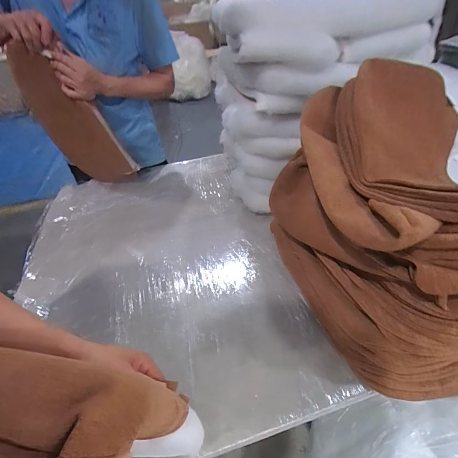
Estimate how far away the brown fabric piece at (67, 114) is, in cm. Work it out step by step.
Edges: (9, 42), (120, 181)
Real span ≈ 55.4 cm
Apparent span = √((120 − 9)² + (181 − 42)²) = 178 px
Focal length ≈ 280 px
Depth = focal length × real span / apparent span = 280 × 55.4 / 178 = 87.1 cm
